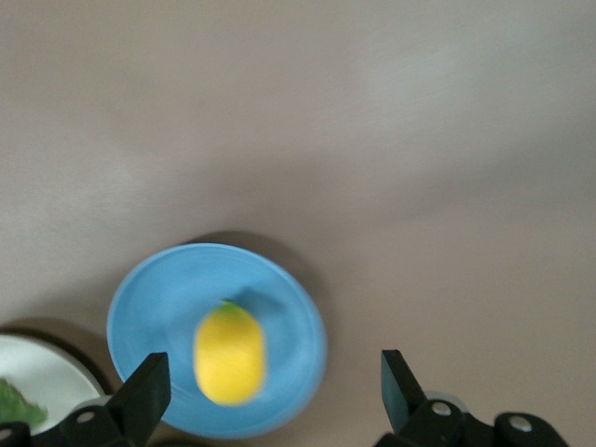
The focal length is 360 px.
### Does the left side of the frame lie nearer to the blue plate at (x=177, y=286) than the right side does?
yes

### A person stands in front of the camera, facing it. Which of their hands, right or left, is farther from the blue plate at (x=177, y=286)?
left

